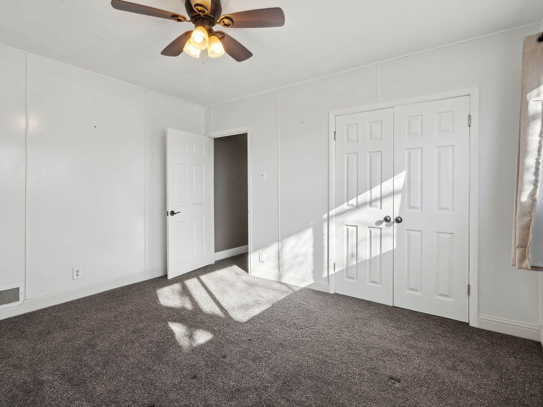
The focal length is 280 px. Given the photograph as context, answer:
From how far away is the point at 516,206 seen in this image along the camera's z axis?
211cm

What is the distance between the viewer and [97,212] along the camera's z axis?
3273 mm

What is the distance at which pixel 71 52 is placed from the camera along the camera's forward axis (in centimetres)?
271

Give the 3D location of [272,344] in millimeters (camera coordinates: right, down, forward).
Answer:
(2, 1111, 2226)

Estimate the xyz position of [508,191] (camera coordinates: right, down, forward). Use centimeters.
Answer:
(196, -10, 240)

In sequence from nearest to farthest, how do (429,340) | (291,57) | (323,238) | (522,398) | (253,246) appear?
(522,398) → (429,340) → (291,57) → (323,238) → (253,246)

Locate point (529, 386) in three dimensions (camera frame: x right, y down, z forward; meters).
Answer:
(1.58, 1.12, 1.78)

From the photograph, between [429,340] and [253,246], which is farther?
[253,246]

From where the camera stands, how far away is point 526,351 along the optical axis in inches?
85.2

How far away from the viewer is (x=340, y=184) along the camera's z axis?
3.25 metres

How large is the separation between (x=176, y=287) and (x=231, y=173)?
2.47 metres

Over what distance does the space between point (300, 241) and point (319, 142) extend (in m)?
1.25

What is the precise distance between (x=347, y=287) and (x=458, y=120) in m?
2.00

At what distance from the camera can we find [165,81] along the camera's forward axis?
347 centimetres

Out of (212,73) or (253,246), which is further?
(253,246)

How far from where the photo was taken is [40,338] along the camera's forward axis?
2.27 metres

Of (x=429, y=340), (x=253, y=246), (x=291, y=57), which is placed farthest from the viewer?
(x=253, y=246)

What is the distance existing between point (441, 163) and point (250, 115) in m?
2.45

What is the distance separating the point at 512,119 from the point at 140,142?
3948 mm

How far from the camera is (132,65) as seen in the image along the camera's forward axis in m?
3.01

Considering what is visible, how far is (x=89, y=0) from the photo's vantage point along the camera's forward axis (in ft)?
6.50

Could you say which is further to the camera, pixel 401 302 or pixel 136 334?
pixel 401 302

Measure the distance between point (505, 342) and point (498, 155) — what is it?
1.51m
